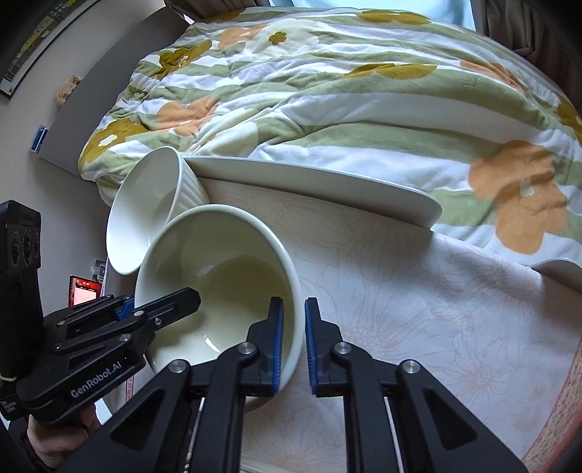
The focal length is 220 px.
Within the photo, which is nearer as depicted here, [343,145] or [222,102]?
[343,145]

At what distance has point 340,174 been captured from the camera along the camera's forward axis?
4.66 inches

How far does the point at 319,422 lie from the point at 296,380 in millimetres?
38

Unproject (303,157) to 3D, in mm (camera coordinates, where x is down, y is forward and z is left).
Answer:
(-167, 390, -23)

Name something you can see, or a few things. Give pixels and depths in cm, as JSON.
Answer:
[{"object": "flowered quilt", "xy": [327, 91], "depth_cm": 35.5}, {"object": "long white platter", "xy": [327, 181], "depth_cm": 13.0}, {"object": "cloth-covered table", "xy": [418, 298], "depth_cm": 12.2}]

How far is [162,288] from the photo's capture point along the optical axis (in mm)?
136

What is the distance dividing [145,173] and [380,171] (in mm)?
334

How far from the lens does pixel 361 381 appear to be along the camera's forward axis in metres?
0.059

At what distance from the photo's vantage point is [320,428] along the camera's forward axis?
12.0cm

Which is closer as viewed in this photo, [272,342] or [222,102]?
[272,342]

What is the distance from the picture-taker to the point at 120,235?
0.171 meters

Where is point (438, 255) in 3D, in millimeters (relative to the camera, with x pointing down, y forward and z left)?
(5, 119, -92)

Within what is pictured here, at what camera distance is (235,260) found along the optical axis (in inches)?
6.02

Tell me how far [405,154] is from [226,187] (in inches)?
12.06

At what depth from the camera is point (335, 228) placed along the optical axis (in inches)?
5.79

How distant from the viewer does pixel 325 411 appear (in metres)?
0.123

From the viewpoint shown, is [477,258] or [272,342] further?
[477,258]

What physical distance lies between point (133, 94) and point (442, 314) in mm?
1143
